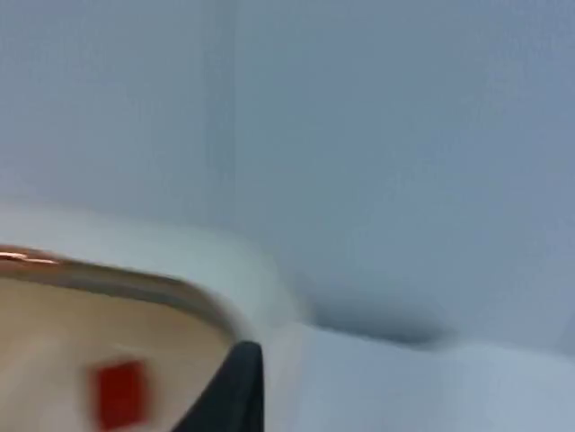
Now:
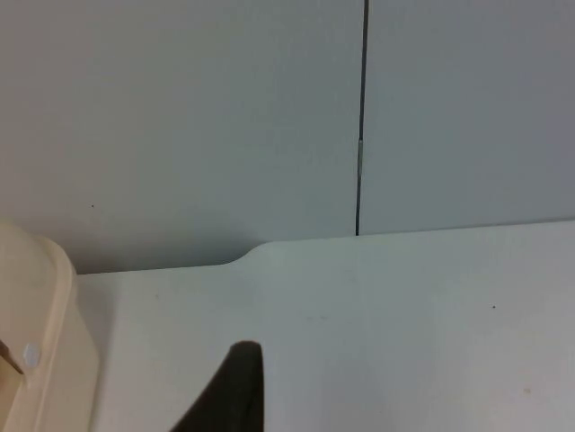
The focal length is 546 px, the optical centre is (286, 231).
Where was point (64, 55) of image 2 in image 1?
[355, 116]
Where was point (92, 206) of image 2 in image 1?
[310, 256]
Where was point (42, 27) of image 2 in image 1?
[348, 88]
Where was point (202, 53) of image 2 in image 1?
[492, 139]
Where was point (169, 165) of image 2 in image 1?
[403, 236]
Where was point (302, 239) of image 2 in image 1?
[507, 343]
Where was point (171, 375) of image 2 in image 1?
out of view
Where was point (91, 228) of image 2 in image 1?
[298, 275]
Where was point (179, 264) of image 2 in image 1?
[365, 331]
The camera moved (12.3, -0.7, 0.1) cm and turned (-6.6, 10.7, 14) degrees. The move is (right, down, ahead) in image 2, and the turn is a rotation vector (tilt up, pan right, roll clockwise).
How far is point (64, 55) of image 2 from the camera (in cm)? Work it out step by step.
Same point in image 1: (355, 116)
Lens distortion: small
Without the rotation = (355, 116) rotated by (6.6, -10.7, -14) degrees = (215, 48)
Parallax in x = 215 - 64 = 151 px
Pixels from centre = 215 - 286 = -71 px
Depth = (focal length * move right - pixels from centre * move ahead) / parallax = (546 * 12.3 - (-71) * 0.1) / 151 = (6715.8 - (-7.1)) / 151 = 6722.9 / 151 = 44.5 cm
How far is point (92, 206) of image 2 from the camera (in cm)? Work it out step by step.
Same point in image 1: (310, 256)
Lens distortion: small
Without the rotation = (310, 256) rotated by (6.6, -10.7, -14) degrees = (206, 199)
Parallax in x = 206 - 92 = 114 px
Pixels from centre = 206 - 286 = -80 px
Depth = (focal length * move right - pixels from centre * move ahead) / parallax = (546 * 12.3 - (-80) * 0.1) / 114 = (6715.8 - (-8)) / 114 = 6723.8 / 114 = 59.0 cm
